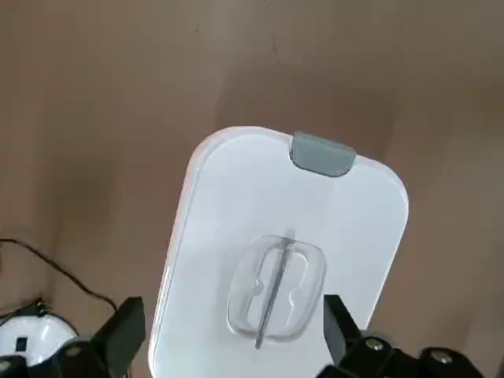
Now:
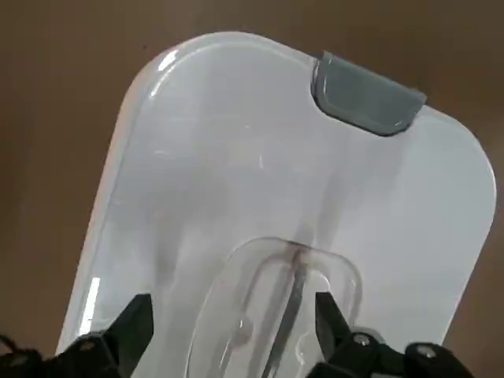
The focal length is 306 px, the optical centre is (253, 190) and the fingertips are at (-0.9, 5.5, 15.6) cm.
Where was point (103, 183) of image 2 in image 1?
[178, 217]
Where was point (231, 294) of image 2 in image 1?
[251, 266]
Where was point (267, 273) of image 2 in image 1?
[270, 254]
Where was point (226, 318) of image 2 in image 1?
[248, 280]
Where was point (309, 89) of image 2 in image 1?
[289, 155]
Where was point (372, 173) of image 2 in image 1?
[329, 198]
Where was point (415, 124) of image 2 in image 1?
[352, 169]
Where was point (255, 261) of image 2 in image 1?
[263, 248]
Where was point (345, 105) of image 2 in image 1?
[309, 163]
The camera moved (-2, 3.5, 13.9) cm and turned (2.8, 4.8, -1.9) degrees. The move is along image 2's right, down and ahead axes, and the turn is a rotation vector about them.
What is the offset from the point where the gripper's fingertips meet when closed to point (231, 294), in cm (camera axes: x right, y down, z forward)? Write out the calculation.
In image 1: (251, 266)
Lens distortion: small, but the parallax is too slight for a reliable depth
Depth ≈ 17.8 cm
Right of the camera = (x − centre x) × depth ÷ focal length = (231 − 253) × 17.8 ÷ 306 = -1.3 cm
Down from the camera = (y − centre y) × depth ÷ focal length = (294 − 190) × 17.8 ÷ 306 = 6.0 cm
Offset = (right, down, depth) − fingertips = (-1.3, 6.0, 17.8) − (-0.9, 5.5, 15.6) = (-0.4, 0.5, 2.2) cm
Between the fingers? no
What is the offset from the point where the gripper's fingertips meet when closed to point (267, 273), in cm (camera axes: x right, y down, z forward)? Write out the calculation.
In image 1: (270, 254)
Lens distortion: small
With the camera's turn undone = (270, 254) rotated by (-2.8, -4.8, 1.9) degrees = (242, 270)
Shift in x = 242 − 267 = -25 px
Pixels from centre = 242 − 253 = -11 px
Depth = (focal length × move right − pixels from centre × move ahead) ÷ shift = (306 × (-2) − (-11) × 13.9) ÷ (-25) = (-612 − (-152.9)) ÷ (-25) = -459.1 ÷ (-25) = 18.4 cm
Right of the camera = (x − centre x) × depth ÷ focal length = (267 − 253) × 18.4 ÷ 306 = 0.8 cm
Down from the camera = (y − centre y) × depth ÷ focal length = (273 − 190) × 18.4 ÷ 306 = 5.0 cm
Offset = (right, down, depth) − fingertips = (0.8, 5.0, 18.4) − (-0.9, 5.5, 15.6) = (1.7, -0.5, 2.8) cm
Between the fingers? no
